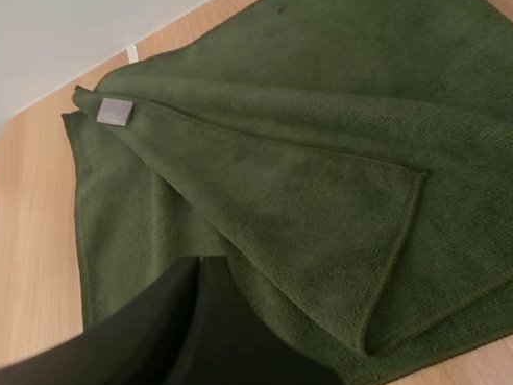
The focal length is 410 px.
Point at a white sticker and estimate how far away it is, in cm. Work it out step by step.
Position in the image: (114, 111)
Edge pixels: (113, 125), (116, 99)
Apparent size = sqrt((116 - 113)^2 + (125 - 99)^2) = 26 px
True size ≈ 2.6 cm
Distance from the camera = focal length * true size / apparent size = 410 * 2.6 / 26 = 41.0 cm
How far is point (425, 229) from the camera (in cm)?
25.1
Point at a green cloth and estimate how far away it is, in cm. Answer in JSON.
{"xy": [359, 141], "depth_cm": 29.4}
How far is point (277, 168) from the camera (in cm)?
31.2
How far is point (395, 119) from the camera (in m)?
0.273
